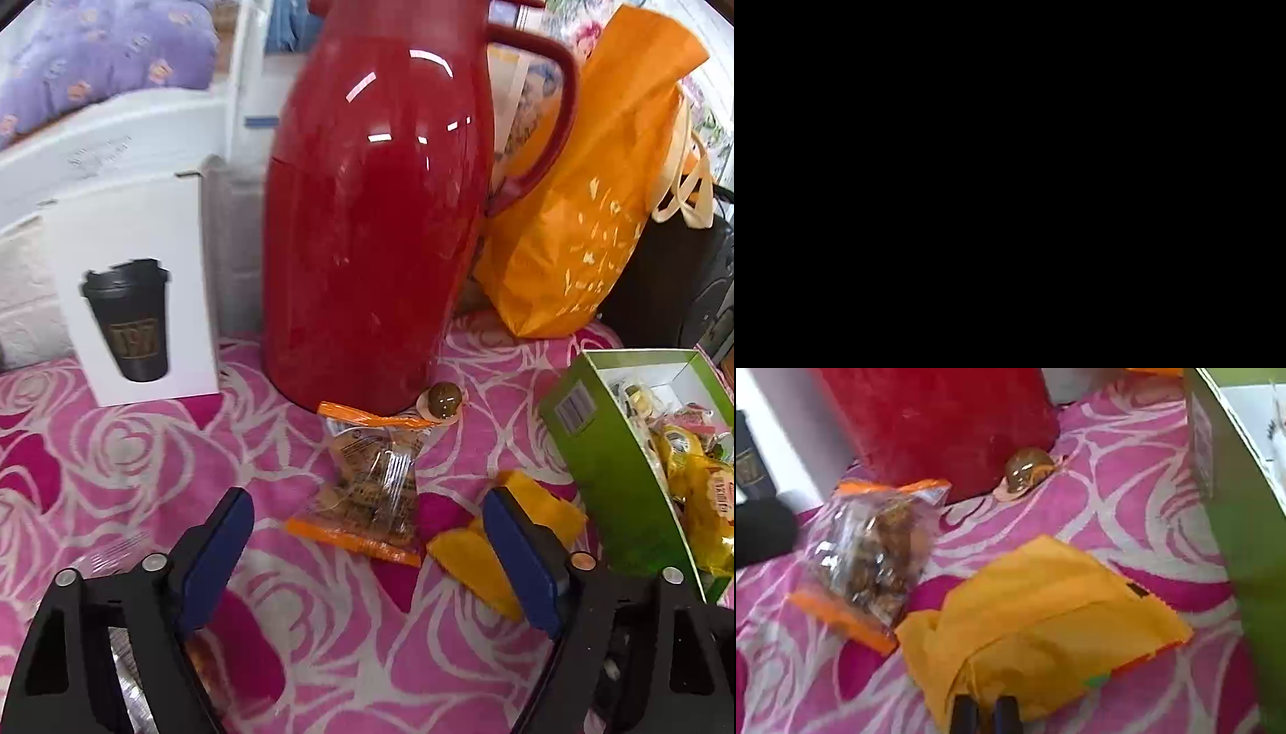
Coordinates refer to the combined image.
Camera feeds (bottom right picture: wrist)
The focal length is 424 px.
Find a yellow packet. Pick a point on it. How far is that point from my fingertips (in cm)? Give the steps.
Where the fingertips would meet: at (985, 718), depth ~ 12.9 cm
Yellow packet: at (1036, 623), depth ~ 12.3 cm
Forward = object depth - fingertip depth = 12.3 - 12.9 = -0.6 cm
Right of the fingertips ~ 1.4 cm
Down from the fingertips ~ -3.0 cm
Straight-line distance = sqrt(forward**2 + right**2 + down**2) = sqrt((-0.6)**2 + 1.4**2 + (-3.0)**2) = 3.4 cm
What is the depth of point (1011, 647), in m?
0.121
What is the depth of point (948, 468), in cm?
23.0
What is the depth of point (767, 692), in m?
0.185
